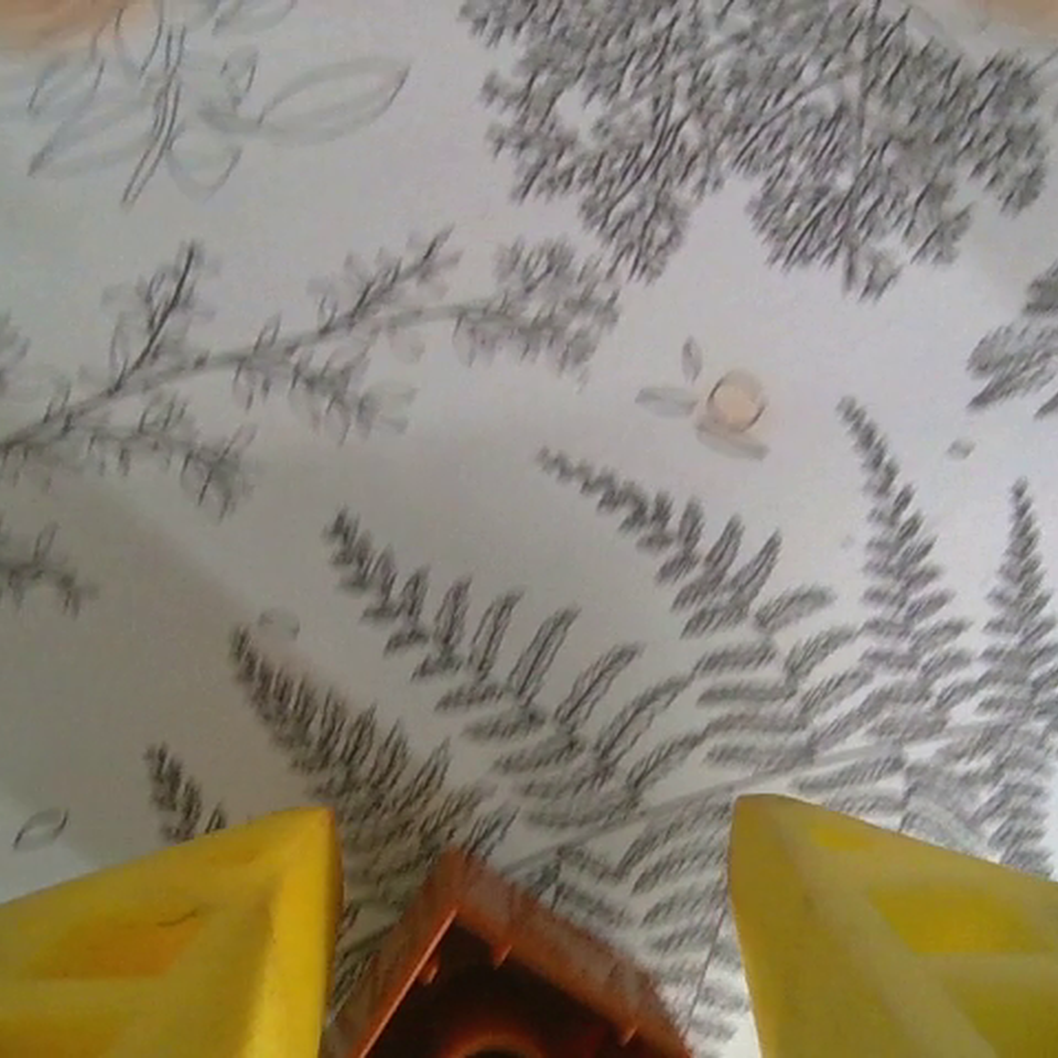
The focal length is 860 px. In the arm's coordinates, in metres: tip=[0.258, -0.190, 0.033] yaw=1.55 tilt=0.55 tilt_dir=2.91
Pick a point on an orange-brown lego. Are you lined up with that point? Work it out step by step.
Orange-brown lego: at (508, 981)
Where the gripper would land: (515, 804)
Offset right in the picture ≈ -0.003 m
Offset up in the picture ≈ -0.014 m
Picture right, in the arm's axes = (cos(yaw), sin(yaw)) = (cos(1.55), sin(1.55)) = (0.021, 1.000)
Picture up, in the arm's axes = (-sin(yaw), cos(yaw)) = (-1.000, 0.021)
Move = offset right × picture right + offset up × picture up = -0.003 × (0.021, 1.000) + (-0.014) × (-1.000, 0.021) = (0.014, -0.003) m
New position = tip + move = (0.258, -0.190) + (0.014, -0.003) = (0.272, -0.193) m
Length of the move = √(0.014² + (-0.003)²) = 0.014 m
Lined up (within 0.02 m)? 0.014 < 0.02, so yes
